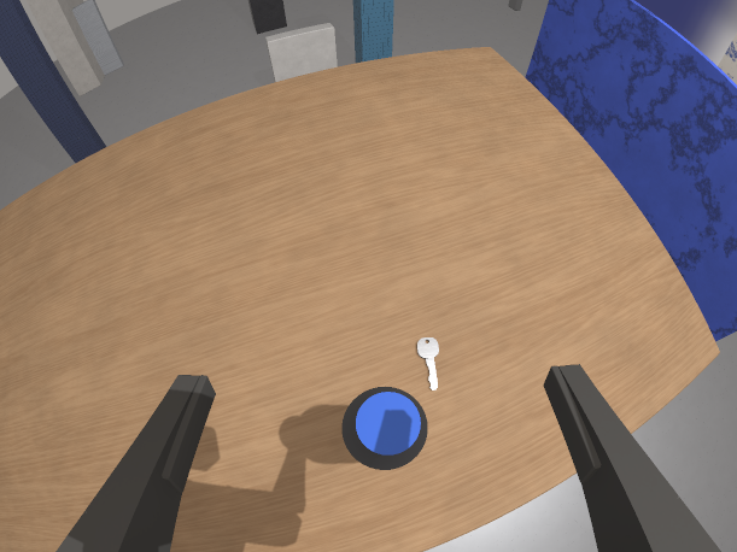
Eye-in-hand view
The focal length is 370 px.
[request] Range to the key near column 430, row 356? (Unit: mm) A rough figure will do. Write numbers in words.
[reply] three hundred thirty millimetres
[request] Find the distance between the spot at column 217, row 142 and the camera. (Unit: mm) A rough figure will do. Write numbers in words.
[reply] four hundred seventy-one millimetres
[request] How much distance lies between the key near column 430, row 356 and the spot at column 554, row 283, point to point? (Unit: mm) A rough figure will do. Write numbers in words.
[reply] one hundred sixty-four millimetres
[request] The bottle near column 385, row 428 is less than 340 millimetres from camera, true? Write 1 for yes and 0 for no.
[reply] 1
[request] Does the spot at column 554, row 283 sit beyond the 200 millimetres mark from the camera? Write 1 for yes and 0 for no.
[reply] 1
